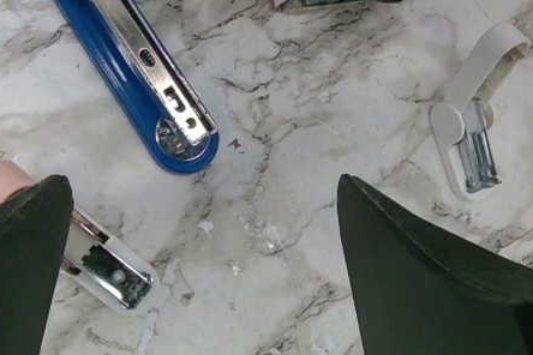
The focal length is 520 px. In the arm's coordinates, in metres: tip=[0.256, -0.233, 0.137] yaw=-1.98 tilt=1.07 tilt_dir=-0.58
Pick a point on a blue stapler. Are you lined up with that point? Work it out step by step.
Blue stapler: at (112, 19)
Where the gripper would land if lowered straight down: (142, 197)
Error right in the image ≈ -0.021 m
Error up in the image ≈ 0.081 m
Image right, in the arm's axes = (cos(yaw), sin(yaw)) = (cos(-1.98), sin(-1.98)) = (-0.398, -0.917)
Image up, in the arm's axes = (-sin(yaw), cos(yaw)) = (0.917, -0.398)
Move = error right * image right + error up * image up = -0.021 * (-0.398, -0.917) + 0.081 * (0.917, -0.398) = (0.083, -0.013) m
Target = tip + move = (0.256, -0.233) + (0.083, -0.013) = (0.339, -0.246) m
Distance to move = sqrt(0.083^2 + (-0.013)^2) = 0.084 m
Lined up (within 0.02 m)? 0.084 >= 0.02, so no
